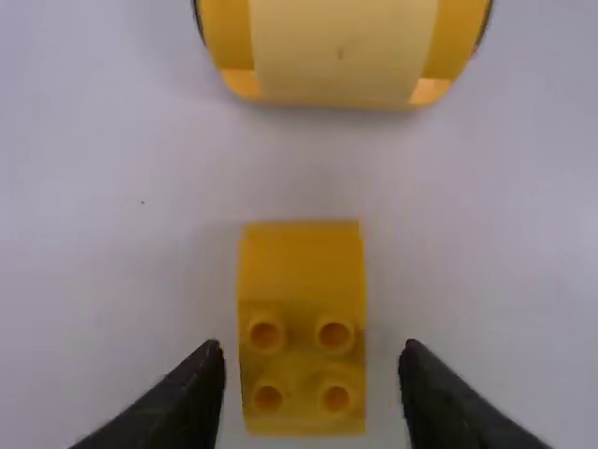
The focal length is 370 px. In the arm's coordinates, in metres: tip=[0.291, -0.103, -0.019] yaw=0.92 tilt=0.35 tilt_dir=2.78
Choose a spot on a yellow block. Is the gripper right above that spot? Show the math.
Yellow block: pixel (301, 272)
Where the gripper would land: (308, 360)
Offset right in the image ≈ -0.001 m
Offset up in the image ≈ 0.026 m
Image right, in the arm's axes = (cos(yaw), sin(yaw)) = (cos(0.92), sin(0.92)) = (0.606, 0.796)
Image up, in the arm's axes = (-sin(yaw), cos(yaw)) = (-0.796, 0.606)
Move = offset right · image right + offset up · image up = -0.001 · (0.606, 0.796) + 0.026 · (-0.796, 0.606) = (-0.021, 0.015) m
Goal = tip + move = (0.291, -0.103) + (-0.021, 0.015) = (0.270, -0.088) m
Distance to move = √((-0.021)² + 0.015²) = 0.026 m
Lined up (within 0.02 m)? 0.026 ≥ 0.02, so no
